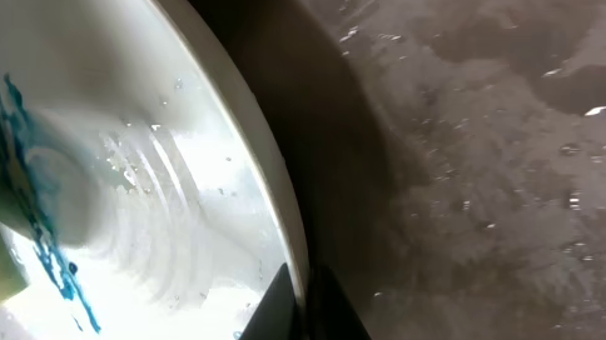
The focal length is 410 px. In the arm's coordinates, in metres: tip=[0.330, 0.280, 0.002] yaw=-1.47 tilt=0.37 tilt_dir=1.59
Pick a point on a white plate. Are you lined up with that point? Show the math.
White plate: at (143, 165)
Spot straight below the gripper: (316, 259)
Error right in the picture ~ -0.051 m
Error up in the picture ~ 0.017 m
Picture right, in the arm's axes = (cos(yaw), sin(yaw)) = (cos(-1.47), sin(-1.47)) = (0.101, -0.995)
Picture up, in the arm's axes = (-sin(yaw), cos(yaw)) = (0.995, 0.101)
Move = error right * picture right + error up * picture up = -0.051 * (0.101, -0.995) + 0.017 * (0.995, 0.101) = (0.012, 0.052) m
Goal = tip + move = (0.330, 0.280) + (0.012, 0.052) = (0.342, 0.332) m
Distance to move = sqrt(0.012**2 + 0.052**2) = 0.053 m
Lined up (within 0.02 m)? 0.053 >= 0.02, so no
